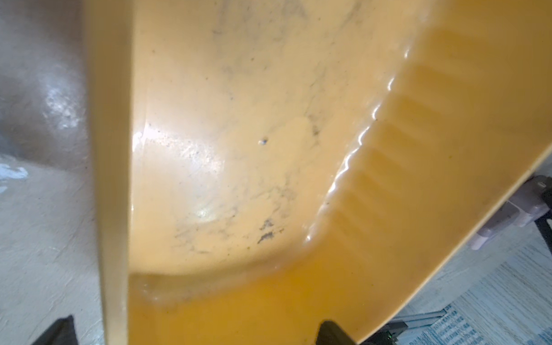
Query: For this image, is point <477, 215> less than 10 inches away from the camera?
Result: yep
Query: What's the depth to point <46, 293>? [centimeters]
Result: Looks like 13 centimeters.
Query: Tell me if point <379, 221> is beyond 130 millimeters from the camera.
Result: yep
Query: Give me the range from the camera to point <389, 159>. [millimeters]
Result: Roughly 183 millimeters from the viewpoint.
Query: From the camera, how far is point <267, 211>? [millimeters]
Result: Close to 182 millimeters.
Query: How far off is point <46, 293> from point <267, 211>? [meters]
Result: Looks like 0.13 meters.
